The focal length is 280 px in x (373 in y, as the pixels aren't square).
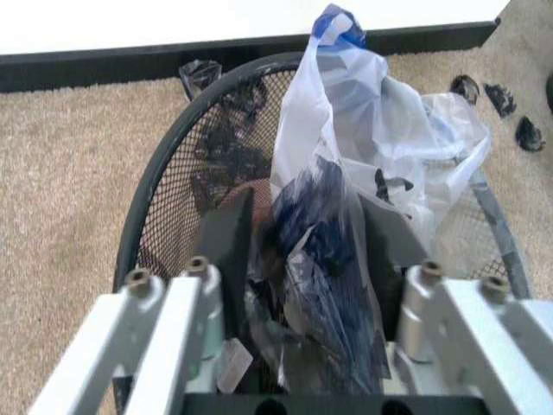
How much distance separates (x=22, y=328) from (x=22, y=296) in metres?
0.03

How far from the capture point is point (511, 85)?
2.033ft

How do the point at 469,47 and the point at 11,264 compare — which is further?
the point at 469,47

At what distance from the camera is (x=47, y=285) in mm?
340

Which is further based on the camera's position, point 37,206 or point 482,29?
point 482,29

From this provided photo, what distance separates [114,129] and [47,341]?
0.749 feet

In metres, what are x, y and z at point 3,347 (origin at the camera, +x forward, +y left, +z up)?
(0.314, 0.311, -0.121)

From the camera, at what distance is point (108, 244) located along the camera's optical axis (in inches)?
14.58

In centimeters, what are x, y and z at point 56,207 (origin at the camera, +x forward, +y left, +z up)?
(36.9, 29.5, -0.1)

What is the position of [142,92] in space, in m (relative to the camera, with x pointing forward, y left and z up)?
(0.441, 0.213, 0.138)

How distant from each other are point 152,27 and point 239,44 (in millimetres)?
131

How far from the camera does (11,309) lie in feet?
1.07

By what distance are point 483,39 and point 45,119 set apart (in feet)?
2.79

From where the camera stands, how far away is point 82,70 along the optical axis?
0.41 m

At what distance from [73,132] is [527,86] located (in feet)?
2.98

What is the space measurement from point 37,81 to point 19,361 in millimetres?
287

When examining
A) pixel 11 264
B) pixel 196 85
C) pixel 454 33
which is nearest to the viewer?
pixel 11 264

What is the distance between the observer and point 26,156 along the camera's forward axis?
37.9cm

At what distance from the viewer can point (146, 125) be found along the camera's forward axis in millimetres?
428

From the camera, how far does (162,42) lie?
41.4cm

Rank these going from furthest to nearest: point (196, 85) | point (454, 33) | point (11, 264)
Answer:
point (454, 33) → point (196, 85) → point (11, 264)

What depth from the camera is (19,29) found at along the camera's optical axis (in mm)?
345
